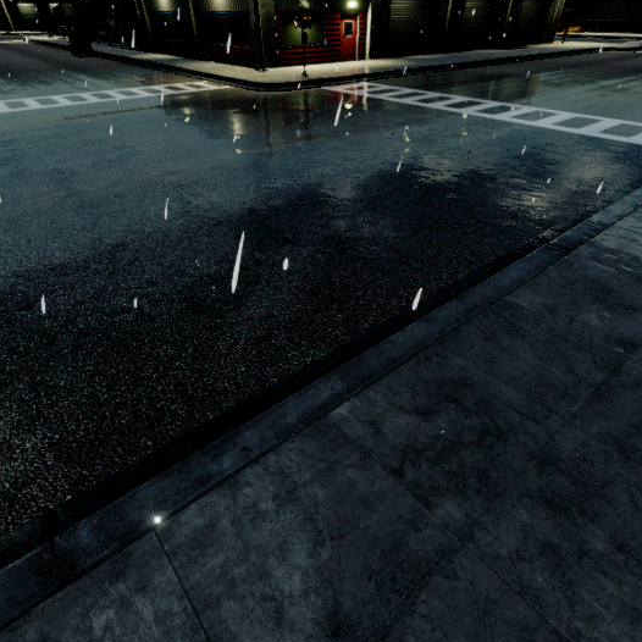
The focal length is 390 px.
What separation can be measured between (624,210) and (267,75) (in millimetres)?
19313

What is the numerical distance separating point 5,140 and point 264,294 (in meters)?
11.2

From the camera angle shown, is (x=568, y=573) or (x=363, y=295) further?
(x=363, y=295)

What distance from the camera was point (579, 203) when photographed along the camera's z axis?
7.17m

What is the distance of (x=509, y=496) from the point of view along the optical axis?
8.05 ft

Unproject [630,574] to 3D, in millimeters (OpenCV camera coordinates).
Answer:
(1742, 1427, 2068)

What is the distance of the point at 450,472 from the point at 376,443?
1.79 feet

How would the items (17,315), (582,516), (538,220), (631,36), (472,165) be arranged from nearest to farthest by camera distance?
(582,516)
(17,315)
(538,220)
(472,165)
(631,36)

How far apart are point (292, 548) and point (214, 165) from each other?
887 cm

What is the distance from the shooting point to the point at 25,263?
5671 millimetres

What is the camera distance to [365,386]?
3.25 meters

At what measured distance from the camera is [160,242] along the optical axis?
6.14 meters

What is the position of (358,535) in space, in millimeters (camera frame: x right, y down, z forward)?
(227, 1301, 2284)

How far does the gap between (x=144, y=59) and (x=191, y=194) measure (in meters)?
27.0

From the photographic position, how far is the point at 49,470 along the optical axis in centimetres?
300

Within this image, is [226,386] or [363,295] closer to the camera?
[226,386]

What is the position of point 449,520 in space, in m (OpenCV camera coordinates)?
(0.80, 1.25, 2.34)

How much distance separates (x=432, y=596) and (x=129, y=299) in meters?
4.46

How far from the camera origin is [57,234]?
6398 millimetres

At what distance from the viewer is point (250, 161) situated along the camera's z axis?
948 centimetres

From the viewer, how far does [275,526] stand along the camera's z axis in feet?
7.68

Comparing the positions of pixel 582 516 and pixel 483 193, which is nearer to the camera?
pixel 582 516

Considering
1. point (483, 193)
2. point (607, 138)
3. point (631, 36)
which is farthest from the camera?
point (631, 36)
